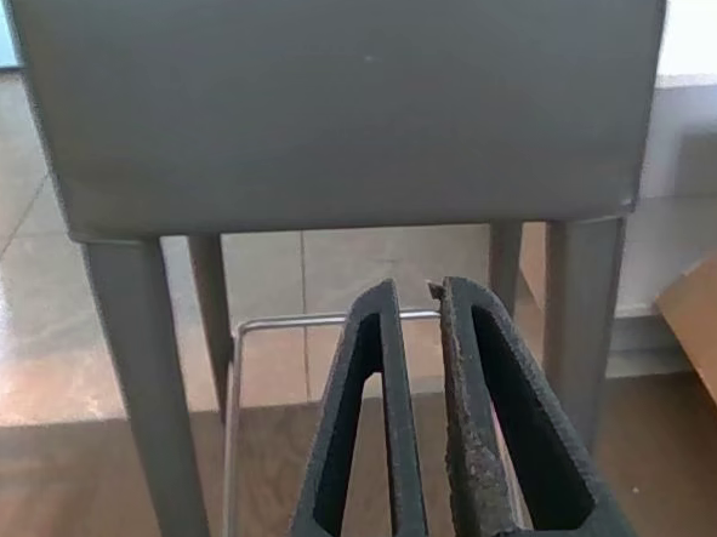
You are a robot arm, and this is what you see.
How far into the scene is the point at (33,290), counting from the camera in centimetres?
Answer: approximately 143.6 centimetres
Is the point at (679,290) at a shallower depth than the point at (609,154)?
Answer: no
Does the point at (165,204) or the point at (0,337) sit farther from the camera?
Answer: the point at (0,337)
What's the as-the-crow-flies distance from the point at (507,182) to the point at (165,204) in centimetres?
Answer: approximately 21.5 centimetres
What is the true 3D distance from the point at (0,337) to the point at (33,290) in centimetres?
Answer: approximately 14.4 centimetres
Distance, the point at (609,154) to the point at (679,290) in centimetres?
Answer: approximately 63.8 centimetres
Report the depth value at the point at (507,182). Report lengths in centimetres.
Answer: approximately 49.3 centimetres
Find the depth of the point at (125,192). Report lengths in centimetres.
Answer: approximately 49.4 centimetres
